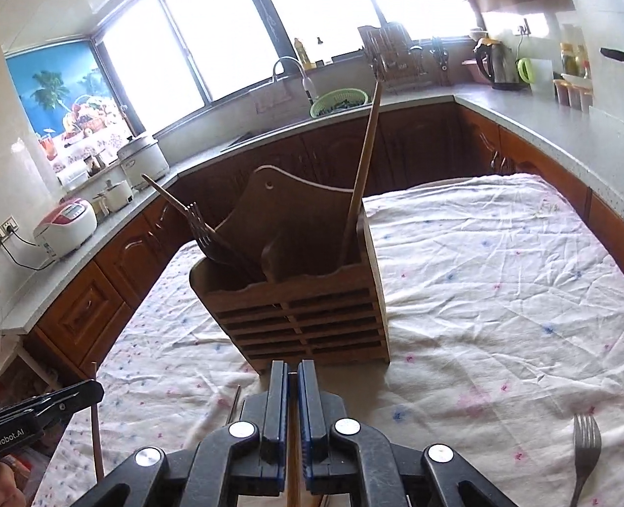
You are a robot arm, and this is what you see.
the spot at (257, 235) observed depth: 266 mm.
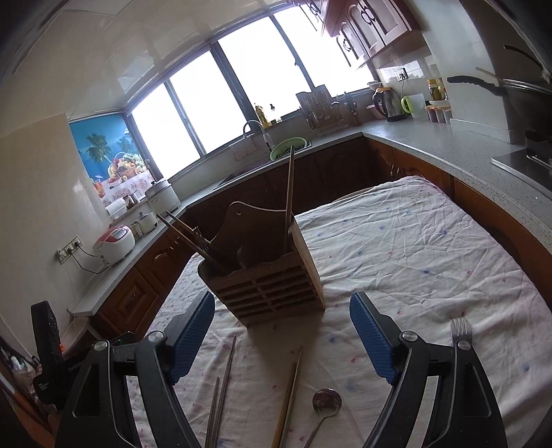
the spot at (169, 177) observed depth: 2180 mm.
